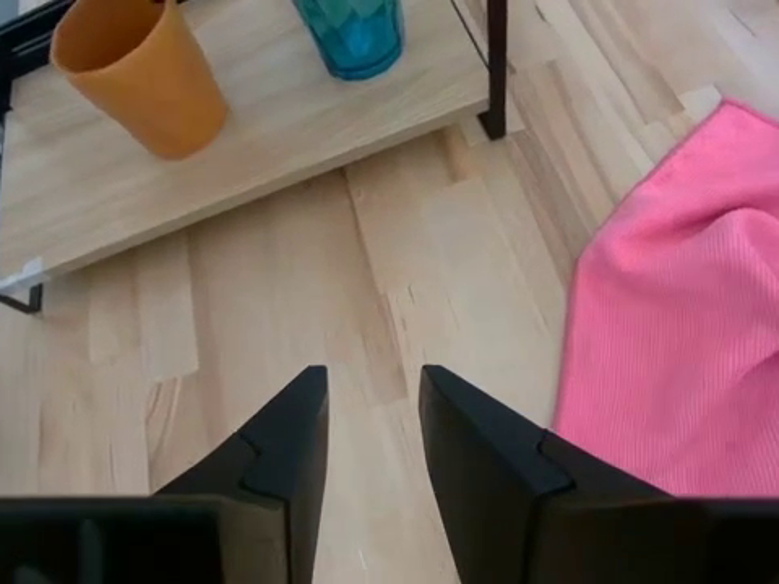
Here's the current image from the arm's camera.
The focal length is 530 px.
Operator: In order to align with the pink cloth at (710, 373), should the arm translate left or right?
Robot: The side of the gripper that the pink cloth at (710, 373) is on is the right.
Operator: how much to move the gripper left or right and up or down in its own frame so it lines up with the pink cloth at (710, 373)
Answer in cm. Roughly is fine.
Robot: The sideways and vertical offset from the gripper's axis to the pink cloth at (710, 373) is 18 centimeters to the right and 7 centimeters down.
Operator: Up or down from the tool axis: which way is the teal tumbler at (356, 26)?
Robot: To aim directly at the teal tumbler at (356, 26), the end effector must shift, in its own frame, up.
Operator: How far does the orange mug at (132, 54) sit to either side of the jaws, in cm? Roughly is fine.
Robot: To line the gripper up with the orange mug at (132, 54), it needs to move 13 centimeters to the left.
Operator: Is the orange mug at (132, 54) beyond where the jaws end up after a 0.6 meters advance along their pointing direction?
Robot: no
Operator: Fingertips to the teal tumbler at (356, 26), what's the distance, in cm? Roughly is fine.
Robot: The distance from the fingertips to the teal tumbler at (356, 26) is 30 centimeters.
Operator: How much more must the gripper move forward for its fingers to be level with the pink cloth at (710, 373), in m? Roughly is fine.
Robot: Counting only the direction the gripper points, the pink cloth at (710, 373) is ahead of the jaw tips by 0.14 meters.
